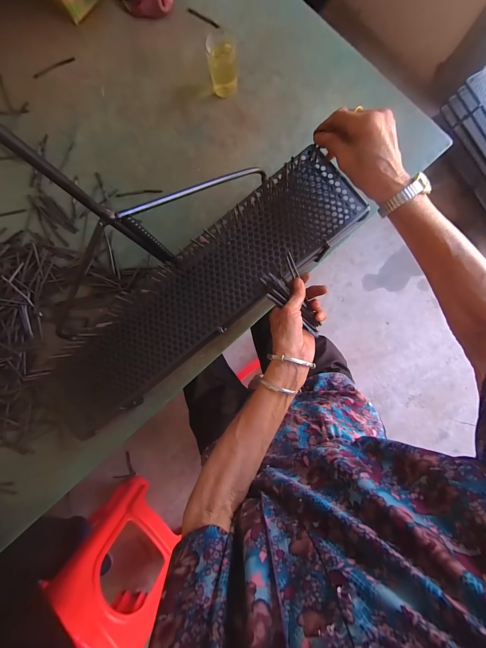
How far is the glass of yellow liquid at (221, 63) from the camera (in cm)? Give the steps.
Endpoints: (217, 30), (228, 96)
Actual size ≈ 12.7 cm
Size in the image = √((228 - 217)² + (96 - 30)²) = 67 px
Focal length ≈ 250 px
Distance = focal length · actual size / size in the image = 250 · 12.7 / 67 = 47.4 cm
